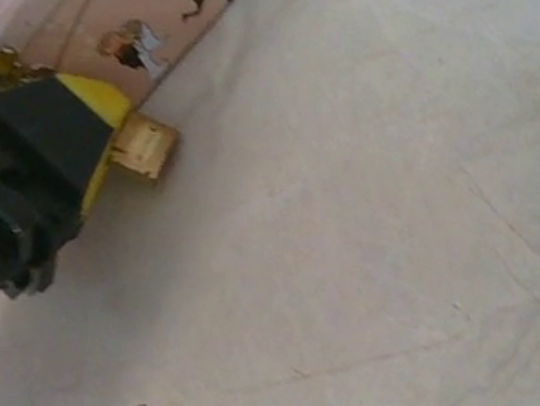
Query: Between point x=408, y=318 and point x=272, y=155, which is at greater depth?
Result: It's point x=272, y=155.
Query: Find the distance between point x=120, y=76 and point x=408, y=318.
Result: They're about 7.8 inches apart.
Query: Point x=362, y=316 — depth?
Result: 10.3 inches.
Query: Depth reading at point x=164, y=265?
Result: Around 13.1 inches.
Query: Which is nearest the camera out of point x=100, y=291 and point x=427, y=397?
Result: point x=427, y=397
